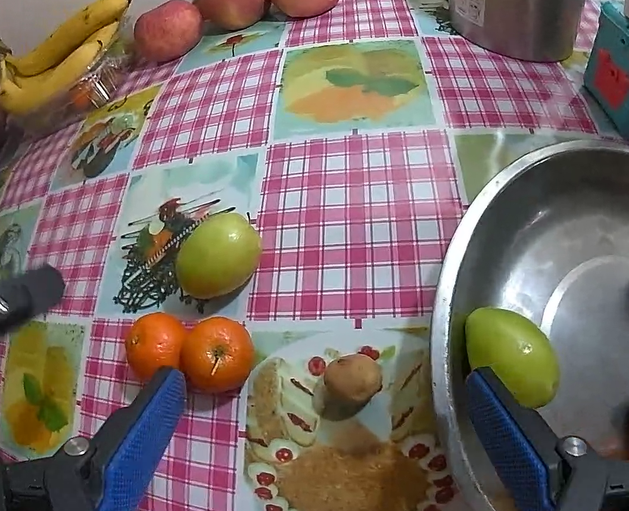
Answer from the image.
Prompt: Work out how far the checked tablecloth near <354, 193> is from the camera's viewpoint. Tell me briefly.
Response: Looks like 9 inches.

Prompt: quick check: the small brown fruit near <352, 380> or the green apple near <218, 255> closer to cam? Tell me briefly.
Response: Looks like the small brown fruit.

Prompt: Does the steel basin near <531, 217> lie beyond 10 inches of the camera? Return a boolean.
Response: false

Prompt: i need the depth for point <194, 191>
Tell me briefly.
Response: Around 10 inches.

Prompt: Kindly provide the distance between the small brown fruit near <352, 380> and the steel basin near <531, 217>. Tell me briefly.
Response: Best guess: 5 inches.

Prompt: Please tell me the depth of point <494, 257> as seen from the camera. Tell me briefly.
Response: Around 7 inches.

